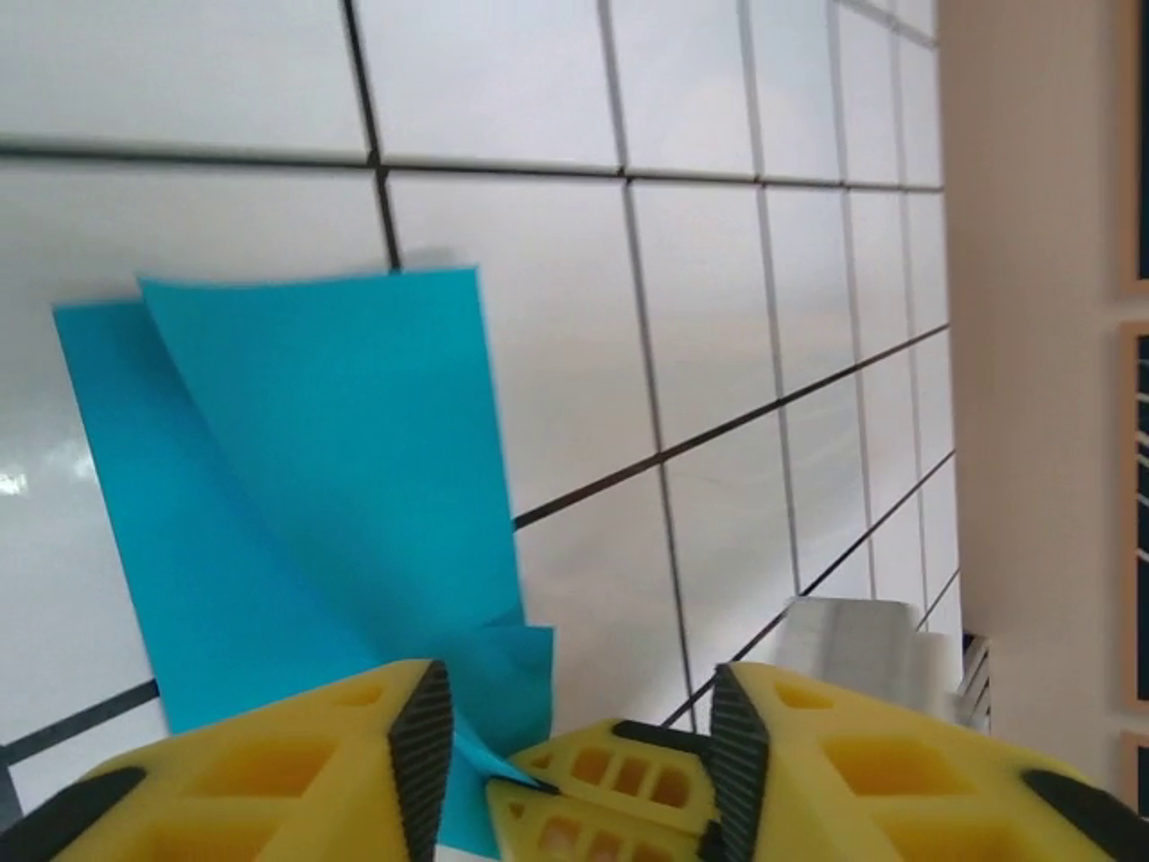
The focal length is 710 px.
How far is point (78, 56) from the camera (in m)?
0.126
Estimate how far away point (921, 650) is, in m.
0.125
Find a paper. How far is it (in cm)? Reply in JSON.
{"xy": [293, 439], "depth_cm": 15.7}
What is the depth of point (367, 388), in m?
0.170
